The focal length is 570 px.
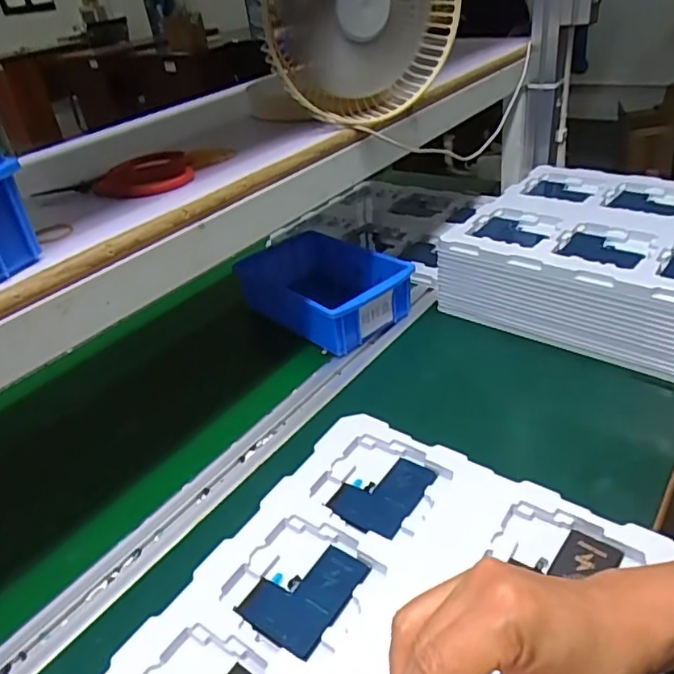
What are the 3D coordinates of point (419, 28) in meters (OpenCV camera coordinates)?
(0.083, -0.309, 0.574)

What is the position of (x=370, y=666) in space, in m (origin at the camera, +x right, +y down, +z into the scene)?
(0.020, 0.198, 0.345)

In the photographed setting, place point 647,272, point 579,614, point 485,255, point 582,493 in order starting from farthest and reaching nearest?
point 485,255 → point 647,272 → point 582,493 → point 579,614

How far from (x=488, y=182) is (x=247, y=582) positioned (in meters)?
0.795

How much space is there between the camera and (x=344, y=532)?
42.5 cm

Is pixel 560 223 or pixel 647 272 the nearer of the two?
pixel 647 272

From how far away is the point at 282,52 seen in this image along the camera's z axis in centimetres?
56.7

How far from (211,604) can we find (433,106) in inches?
22.25

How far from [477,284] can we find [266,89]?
0.326 metres

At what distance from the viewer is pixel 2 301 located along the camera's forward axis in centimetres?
34.1

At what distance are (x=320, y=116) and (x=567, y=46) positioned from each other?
18.12 inches

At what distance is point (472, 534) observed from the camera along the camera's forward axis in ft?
1.353

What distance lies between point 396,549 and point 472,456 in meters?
0.105

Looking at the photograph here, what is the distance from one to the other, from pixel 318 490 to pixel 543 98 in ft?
2.275

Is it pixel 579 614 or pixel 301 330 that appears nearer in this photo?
pixel 579 614

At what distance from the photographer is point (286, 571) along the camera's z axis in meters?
0.408

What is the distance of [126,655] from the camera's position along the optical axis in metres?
0.362

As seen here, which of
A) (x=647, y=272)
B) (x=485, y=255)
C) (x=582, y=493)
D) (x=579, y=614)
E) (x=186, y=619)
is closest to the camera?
(x=579, y=614)

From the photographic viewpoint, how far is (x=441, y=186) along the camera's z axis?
964 millimetres

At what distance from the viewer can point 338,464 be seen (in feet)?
1.573

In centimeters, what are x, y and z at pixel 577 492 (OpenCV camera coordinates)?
(19.6, 12.7, 46.7)

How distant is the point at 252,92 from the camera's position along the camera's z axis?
66.4 centimetres

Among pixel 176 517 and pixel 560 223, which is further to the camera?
pixel 560 223
